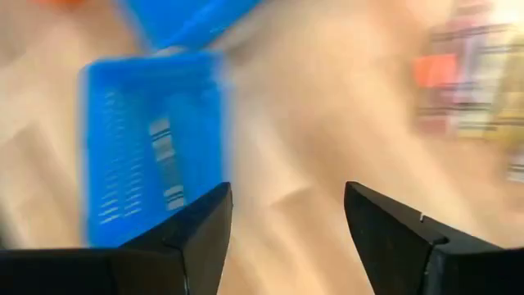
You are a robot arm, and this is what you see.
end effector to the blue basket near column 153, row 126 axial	159 millimeters.
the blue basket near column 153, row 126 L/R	Left.
